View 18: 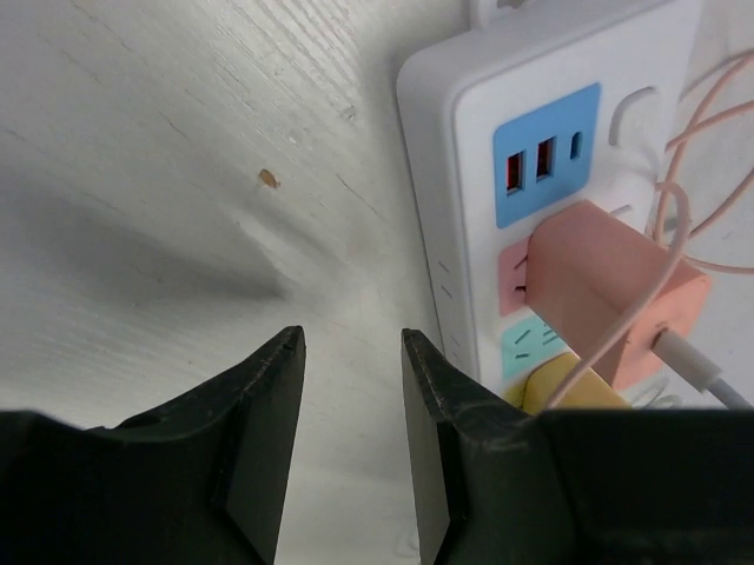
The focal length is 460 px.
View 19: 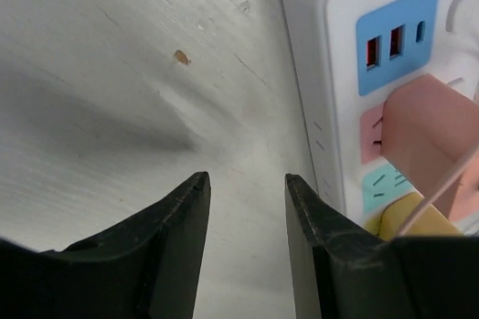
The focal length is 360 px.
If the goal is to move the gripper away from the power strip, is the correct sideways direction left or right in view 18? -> left
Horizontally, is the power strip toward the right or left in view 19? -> right
